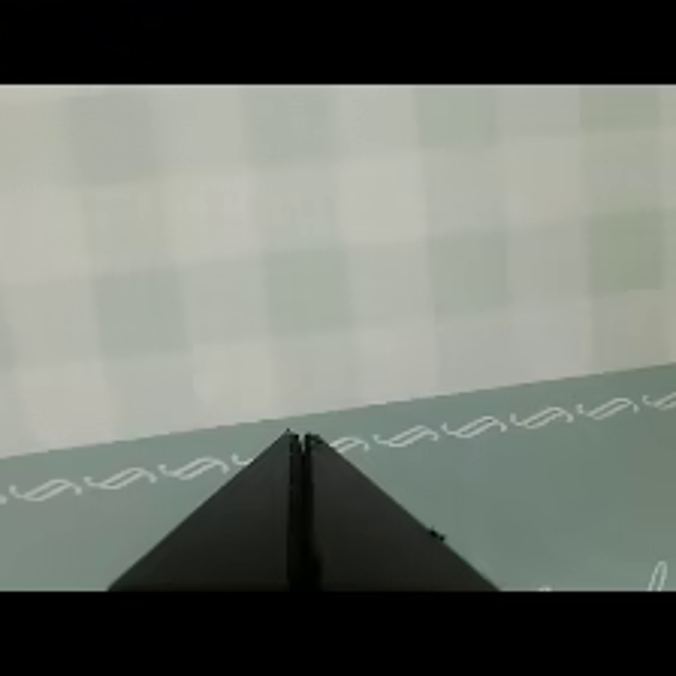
1. From the camera, how far is point <463, 236>? Give it in cm. Round it. Answer in a sentence.
In this image, the depth of point <463, 236> is roughly 34 cm.
2. From this vantage point, how far off is point <155, 363>? Give it in cm. Round it. Tell me briefly.
The camera sees point <155, 363> at a depth of 34 cm.
3. Need depth of point <505, 529> from the camera. Give it in cm. Round it. Tell me briefly.
Point <505, 529> is at a depth of 37 cm.
4. Depth of point <239, 348> from the viewer? Give it in cm. Round it. Tell me briefly.
The photo places point <239, 348> at a depth of 34 cm.
5. How far away does point <357, 457> sit from the point where this was shot? Give it in cm. Round it. Tell me briefly.
Measured from the camera, point <357, 457> is 35 cm away.
6. Estimate depth: point <638, 345>. Give it in cm. Round it. Tell me briefly.
Point <638, 345> sits 36 cm from the camera.
7. Give me the depth of point <580, 279>. Give it in cm. Round it. Tell me briefly.
Point <580, 279> is at a depth of 35 cm.
